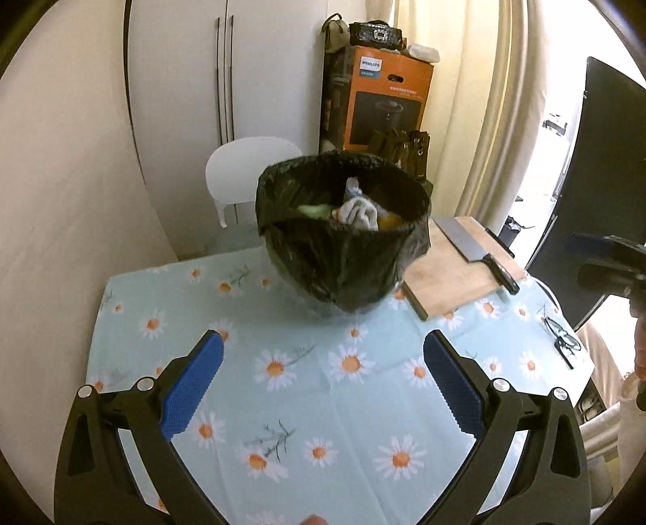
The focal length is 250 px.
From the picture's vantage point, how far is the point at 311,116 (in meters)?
1.163

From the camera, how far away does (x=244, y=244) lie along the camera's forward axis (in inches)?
37.03

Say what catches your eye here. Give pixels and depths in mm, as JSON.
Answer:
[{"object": "box", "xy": [383, 101], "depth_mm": 943}, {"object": "bin liner", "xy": [343, 259], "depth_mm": 255}, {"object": "tablecloth", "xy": [323, 388], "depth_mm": 300}]

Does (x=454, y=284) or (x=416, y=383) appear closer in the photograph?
(x=416, y=383)

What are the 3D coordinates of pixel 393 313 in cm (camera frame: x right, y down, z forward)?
(11.9, 8.4, 39.8)

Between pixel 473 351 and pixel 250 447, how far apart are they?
1.196ft

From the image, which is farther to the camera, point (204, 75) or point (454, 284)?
point (204, 75)

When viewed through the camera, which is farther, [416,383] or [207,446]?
[416,383]

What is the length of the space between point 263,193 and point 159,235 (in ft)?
2.622

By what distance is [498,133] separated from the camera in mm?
671

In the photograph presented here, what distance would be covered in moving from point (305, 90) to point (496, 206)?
3.428 feet

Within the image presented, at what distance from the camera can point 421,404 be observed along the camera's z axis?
0.281 m

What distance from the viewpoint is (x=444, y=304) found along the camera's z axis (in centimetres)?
39.5

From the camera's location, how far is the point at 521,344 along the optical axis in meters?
0.344

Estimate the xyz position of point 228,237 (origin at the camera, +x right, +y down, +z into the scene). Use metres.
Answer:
(-0.385, -0.103, 0.969)

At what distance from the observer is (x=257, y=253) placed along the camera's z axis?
0.484 meters

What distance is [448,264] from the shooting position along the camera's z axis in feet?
1.543

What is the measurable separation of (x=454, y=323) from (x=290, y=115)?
121.2cm
